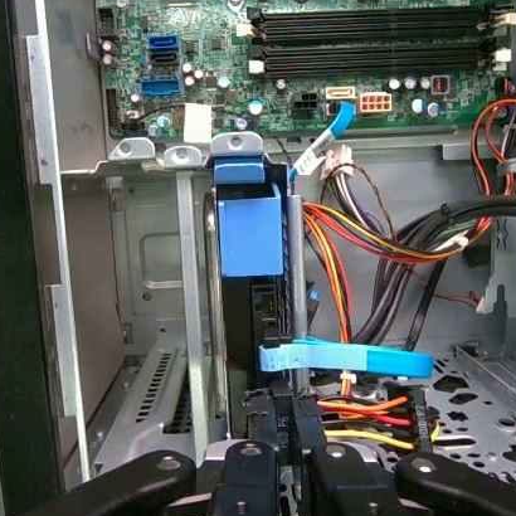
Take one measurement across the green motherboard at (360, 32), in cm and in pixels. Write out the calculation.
True size ≈ 24.7 cm
Edges: (100, 32), (507, 32)
Size in pixels = 507 - 100 = 407 px
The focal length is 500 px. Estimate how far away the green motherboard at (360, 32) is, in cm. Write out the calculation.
Distance from the camera = focal length · true size / size in pixels = 500 · 24.7 / 407 = 30.3 cm
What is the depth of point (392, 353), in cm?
17.0
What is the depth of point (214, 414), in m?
0.187
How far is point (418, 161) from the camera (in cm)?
32.9
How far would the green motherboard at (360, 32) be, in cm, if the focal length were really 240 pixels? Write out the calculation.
Distance from the camera = focal length · true size / size in pixels = 240 · 24.7 / 407 = 14.6 cm
